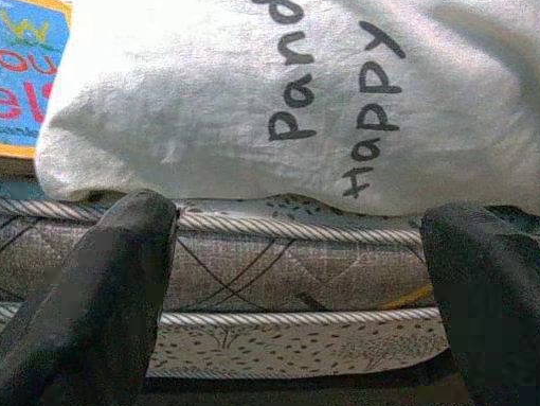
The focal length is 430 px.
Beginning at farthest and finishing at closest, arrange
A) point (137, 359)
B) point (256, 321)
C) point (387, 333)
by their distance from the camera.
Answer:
point (387, 333) > point (256, 321) > point (137, 359)

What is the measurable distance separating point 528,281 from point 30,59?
0.906 feet

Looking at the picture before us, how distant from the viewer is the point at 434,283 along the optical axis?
98mm

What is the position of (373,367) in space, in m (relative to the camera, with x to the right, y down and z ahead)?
(0.095, 0.151, 0.401)

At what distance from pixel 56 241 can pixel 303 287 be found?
148 millimetres

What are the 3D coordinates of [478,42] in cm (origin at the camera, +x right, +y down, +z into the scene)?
(9.5, -7.3, 19.6)

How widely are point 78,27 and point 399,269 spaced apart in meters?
0.234

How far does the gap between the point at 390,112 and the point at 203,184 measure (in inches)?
4.04

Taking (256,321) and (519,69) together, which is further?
(256,321)

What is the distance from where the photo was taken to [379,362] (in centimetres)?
39.1

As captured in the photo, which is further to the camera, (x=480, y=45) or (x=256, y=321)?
(x=256, y=321)

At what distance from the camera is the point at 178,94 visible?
0.198 metres

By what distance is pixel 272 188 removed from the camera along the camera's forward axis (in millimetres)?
234

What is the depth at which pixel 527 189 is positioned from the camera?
24.6 cm

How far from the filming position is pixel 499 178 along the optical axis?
0.780 ft

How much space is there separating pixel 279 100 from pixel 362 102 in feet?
0.129

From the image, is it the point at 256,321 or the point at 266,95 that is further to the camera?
the point at 256,321

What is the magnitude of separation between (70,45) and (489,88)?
0.212 meters

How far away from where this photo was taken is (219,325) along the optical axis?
27.9 centimetres

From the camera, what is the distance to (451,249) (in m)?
0.088

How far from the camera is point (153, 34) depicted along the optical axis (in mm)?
192

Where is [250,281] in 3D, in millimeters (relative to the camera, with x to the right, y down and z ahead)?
(-12, 48, 267)

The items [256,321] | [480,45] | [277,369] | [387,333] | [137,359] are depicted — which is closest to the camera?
[137,359]
